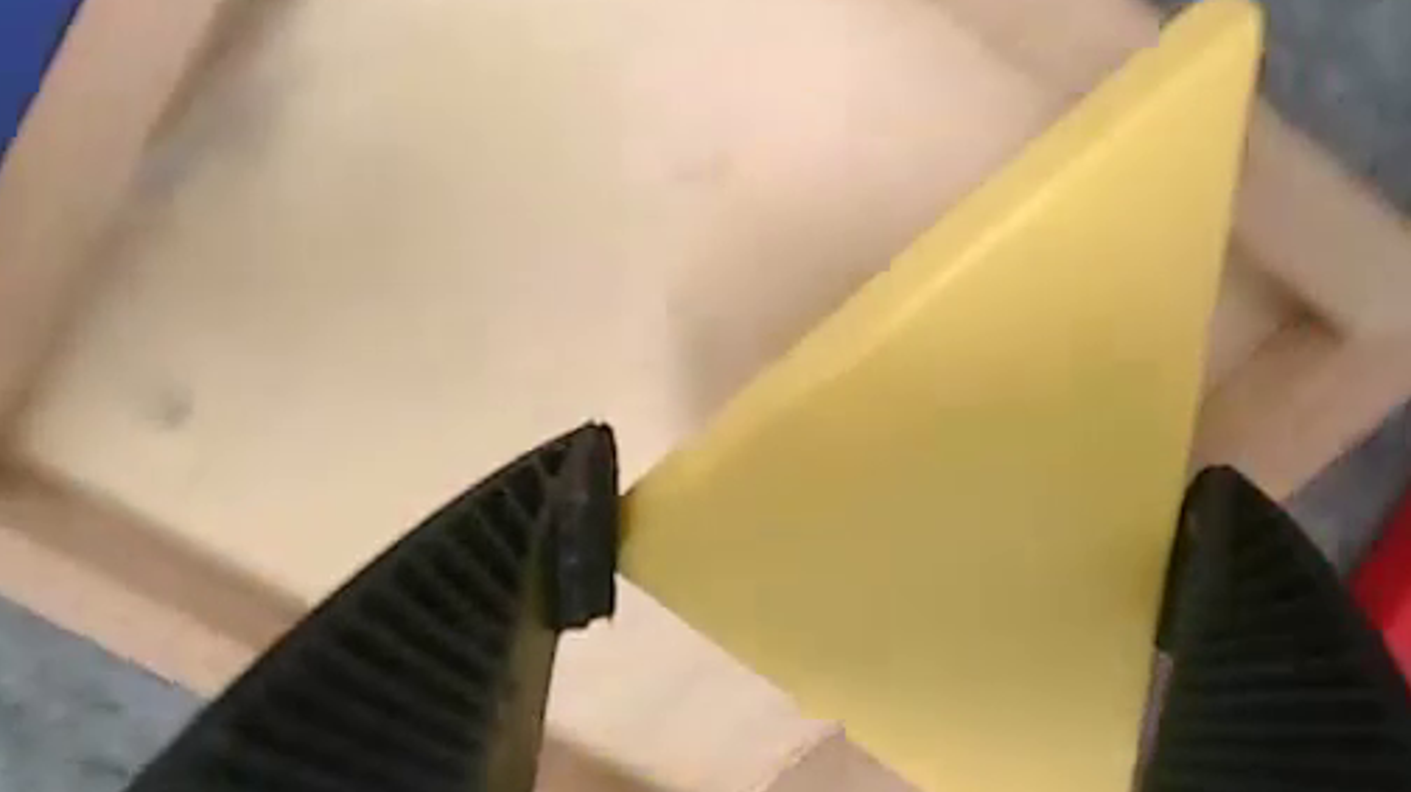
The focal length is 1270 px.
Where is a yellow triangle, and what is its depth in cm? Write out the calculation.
Position in the image: (967, 493)
Endpoints: (759, 377), (1189, 455)
Span in pixels = √((1189 - 759)² + (455 - 377)²) = 437 px
True span ≈ 3.8 cm
Distance = focal length · true span / span in pixels = 1270 · 3.8 / 437 = 11.0 cm
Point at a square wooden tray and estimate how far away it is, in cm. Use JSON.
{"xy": [121, 76], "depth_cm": 13.1}
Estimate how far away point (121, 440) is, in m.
0.15
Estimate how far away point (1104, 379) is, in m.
0.11
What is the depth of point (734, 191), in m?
0.14
